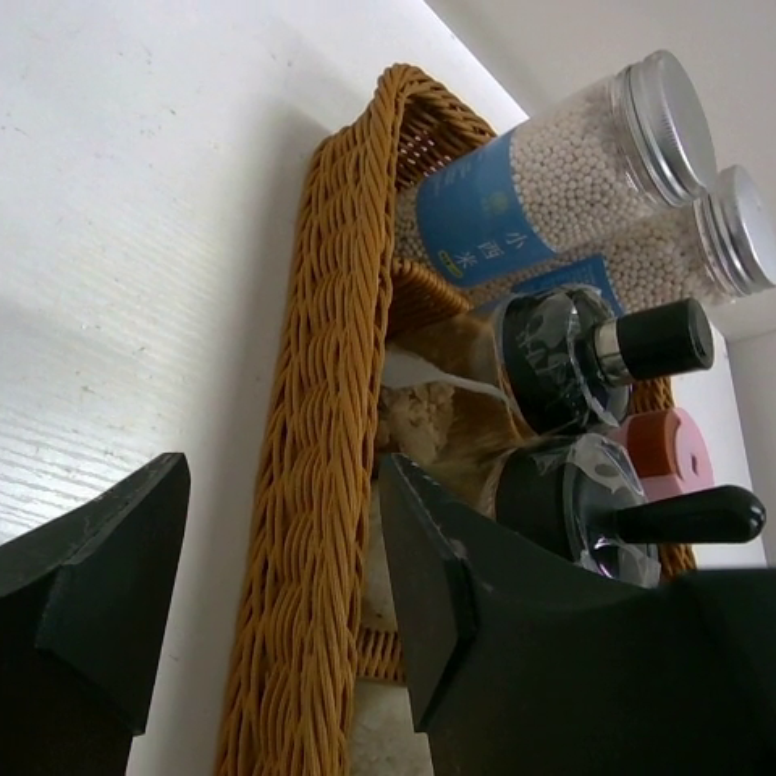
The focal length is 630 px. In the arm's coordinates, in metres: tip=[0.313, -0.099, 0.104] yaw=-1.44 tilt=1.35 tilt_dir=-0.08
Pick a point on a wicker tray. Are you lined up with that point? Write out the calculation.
Wicker tray: at (304, 647)
Spot straight below the gripper: (106, 523)
Gap right in the picture ~ 0.049 m
Gap up in the picture ~ -0.040 m
Picture right, in the arm's axes = (cos(yaw), sin(yaw)) = (cos(-1.44), sin(-1.44)) = (0.130, -0.991)
Picture up, in the arm's axes = (-sin(yaw), cos(yaw)) = (0.991, 0.130)
Move = gap right * picture right + gap up * picture up = 0.049 * (0.130, -0.991) + (-0.040) * (0.991, 0.130) = (-0.033, -0.054) m
New position = tip + move = (0.313, -0.099) + (-0.033, -0.054) = (0.280, -0.153) m
Distance to move = sqrt((-0.033)**2 + (-0.054)**2) = 0.063 m
Lined up (within 0.02 m)? 0.063 >= 0.02, so no
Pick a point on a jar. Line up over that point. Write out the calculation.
Jar: at (624, 152)
Spot straight below the gripper: (106, 523)
Gap right in the picture ~ 0.116 m
Gap up in the picture ~ 0.128 m
Picture right, in the arm's axes = (cos(yaw), sin(yaw)) = (cos(-1.44), sin(-1.44)) = (0.130, -0.991)
Picture up, in the arm's axes = (-sin(yaw), cos(yaw)) = (0.991, 0.130)
Move = gap right * picture right + gap up * picture up = 0.116 * (0.130, -0.991) + 0.128 * (0.991, 0.130) = (0.142, -0.098) m
New position = tip + move = (0.313, -0.099) + (0.142, -0.098) = (0.455, -0.197) m
Distance to move = sqrt(0.142**2 + (-0.098)**2) = 0.173 m
Lined up to begin with (within 0.02 m)? 0.173 >= 0.02, so no
